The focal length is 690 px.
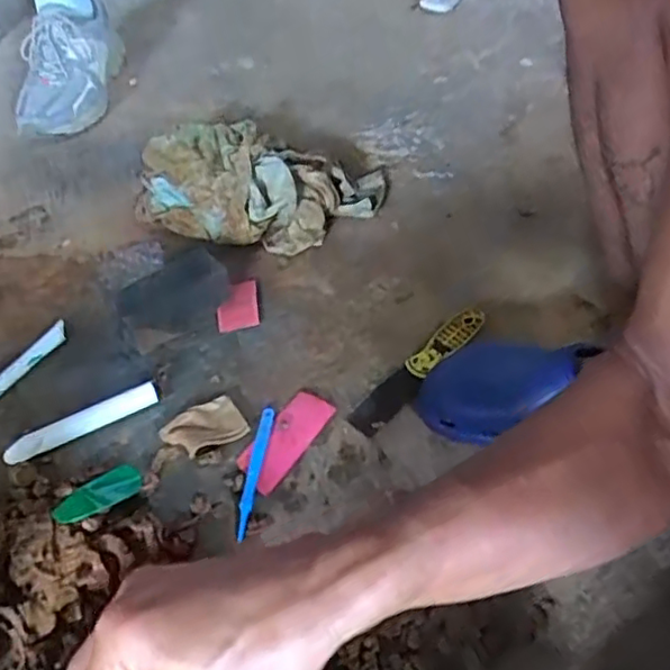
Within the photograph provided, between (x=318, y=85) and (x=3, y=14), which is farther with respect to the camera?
(x=3, y=14)

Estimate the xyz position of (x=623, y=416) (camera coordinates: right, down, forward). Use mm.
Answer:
(150, 42, 360)

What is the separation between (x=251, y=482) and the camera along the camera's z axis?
2.063 feet

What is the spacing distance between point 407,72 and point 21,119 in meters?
0.574

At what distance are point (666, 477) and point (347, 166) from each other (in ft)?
2.143

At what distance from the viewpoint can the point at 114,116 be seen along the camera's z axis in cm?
102.4

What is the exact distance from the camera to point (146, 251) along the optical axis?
830 mm

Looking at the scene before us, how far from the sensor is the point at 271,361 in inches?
28.54

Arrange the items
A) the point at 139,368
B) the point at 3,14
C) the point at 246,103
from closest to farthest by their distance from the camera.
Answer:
the point at 139,368 < the point at 246,103 < the point at 3,14

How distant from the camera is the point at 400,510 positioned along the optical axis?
1.058 ft

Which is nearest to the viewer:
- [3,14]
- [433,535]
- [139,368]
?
[433,535]

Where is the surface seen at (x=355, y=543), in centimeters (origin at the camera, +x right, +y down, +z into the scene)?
(0.9, 9.2, 30.5)

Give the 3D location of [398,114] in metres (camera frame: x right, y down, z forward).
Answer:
(0.092, -0.322, 1.008)

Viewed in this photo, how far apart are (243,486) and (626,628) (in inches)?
13.21

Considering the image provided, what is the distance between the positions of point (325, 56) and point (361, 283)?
505 mm

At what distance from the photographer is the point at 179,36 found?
3.967 feet

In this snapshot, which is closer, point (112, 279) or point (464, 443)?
point (464, 443)

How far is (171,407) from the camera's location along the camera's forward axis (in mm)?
693

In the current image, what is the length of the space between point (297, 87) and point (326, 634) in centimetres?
94.3

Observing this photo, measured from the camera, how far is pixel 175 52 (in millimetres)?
1191

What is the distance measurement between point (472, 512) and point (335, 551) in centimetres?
6.7

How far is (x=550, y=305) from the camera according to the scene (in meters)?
0.777

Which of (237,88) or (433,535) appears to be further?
(237,88)
